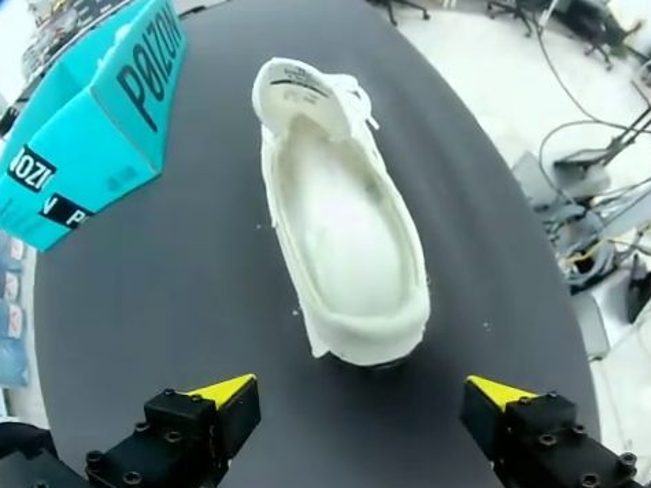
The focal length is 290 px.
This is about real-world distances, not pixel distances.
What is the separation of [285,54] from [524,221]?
410 millimetres

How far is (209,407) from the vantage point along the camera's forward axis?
0.230ft

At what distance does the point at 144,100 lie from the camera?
28.0 centimetres

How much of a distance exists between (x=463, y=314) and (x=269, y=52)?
1.515 feet

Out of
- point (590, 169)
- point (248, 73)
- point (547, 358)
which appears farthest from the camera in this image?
point (590, 169)

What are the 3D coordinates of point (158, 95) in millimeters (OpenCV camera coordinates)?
(-241, -212, 320)

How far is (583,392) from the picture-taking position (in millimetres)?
177

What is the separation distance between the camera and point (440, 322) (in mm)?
224

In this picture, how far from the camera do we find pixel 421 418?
19.6 centimetres

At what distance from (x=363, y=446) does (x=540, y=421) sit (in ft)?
0.61

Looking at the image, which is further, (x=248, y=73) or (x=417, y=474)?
(x=248, y=73)

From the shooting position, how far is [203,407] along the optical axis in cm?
6.8

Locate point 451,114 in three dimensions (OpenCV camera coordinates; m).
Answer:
(0.150, -0.166, 0.311)

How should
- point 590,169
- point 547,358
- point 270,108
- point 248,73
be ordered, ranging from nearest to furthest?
1. point 270,108
2. point 547,358
3. point 248,73
4. point 590,169

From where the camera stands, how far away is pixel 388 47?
0.38 metres

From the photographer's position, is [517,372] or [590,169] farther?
[590,169]

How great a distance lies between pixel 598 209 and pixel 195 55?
1215mm

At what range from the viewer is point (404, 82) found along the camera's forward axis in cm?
33.7

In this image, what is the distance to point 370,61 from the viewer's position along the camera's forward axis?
0.36m

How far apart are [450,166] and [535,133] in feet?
5.04

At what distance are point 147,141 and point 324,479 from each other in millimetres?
395

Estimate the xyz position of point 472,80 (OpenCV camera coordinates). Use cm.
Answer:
(86.1, -105.2, 142.6)

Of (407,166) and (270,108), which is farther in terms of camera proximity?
(407,166)
